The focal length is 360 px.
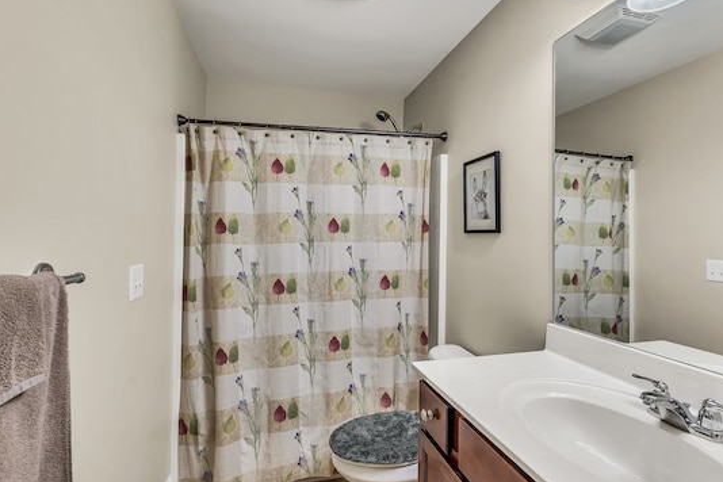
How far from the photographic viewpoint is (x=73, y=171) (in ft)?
2.95

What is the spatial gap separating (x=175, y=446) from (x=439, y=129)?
7.19 ft

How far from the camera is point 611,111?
44.8 inches

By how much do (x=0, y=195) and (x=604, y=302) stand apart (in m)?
1.57

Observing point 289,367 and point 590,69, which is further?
point 289,367

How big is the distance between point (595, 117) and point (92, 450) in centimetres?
184

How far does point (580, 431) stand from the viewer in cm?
93

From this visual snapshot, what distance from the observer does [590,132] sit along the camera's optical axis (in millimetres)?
1196

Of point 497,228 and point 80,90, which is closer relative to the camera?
point 80,90

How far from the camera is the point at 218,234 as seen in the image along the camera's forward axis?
1.75 meters

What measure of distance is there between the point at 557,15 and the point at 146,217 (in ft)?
5.54

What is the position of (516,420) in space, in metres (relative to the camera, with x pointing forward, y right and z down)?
(0.83, 0.37, 0.42)

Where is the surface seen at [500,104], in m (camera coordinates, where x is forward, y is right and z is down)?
(1.60, 0.61, -0.60)

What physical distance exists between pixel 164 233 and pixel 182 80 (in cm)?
80

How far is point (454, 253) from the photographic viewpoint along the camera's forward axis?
1.98m

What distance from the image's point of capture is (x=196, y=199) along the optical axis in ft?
5.74

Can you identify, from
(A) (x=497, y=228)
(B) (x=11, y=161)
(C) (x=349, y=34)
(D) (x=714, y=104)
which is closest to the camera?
(B) (x=11, y=161)

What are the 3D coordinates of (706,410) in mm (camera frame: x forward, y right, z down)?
(775, 763, 378)

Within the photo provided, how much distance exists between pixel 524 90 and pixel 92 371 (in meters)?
1.77

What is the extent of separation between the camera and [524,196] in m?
1.45

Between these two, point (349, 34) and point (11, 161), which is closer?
point (11, 161)

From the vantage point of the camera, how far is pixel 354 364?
1950 millimetres

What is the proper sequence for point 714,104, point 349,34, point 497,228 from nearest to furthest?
point 714,104
point 497,228
point 349,34
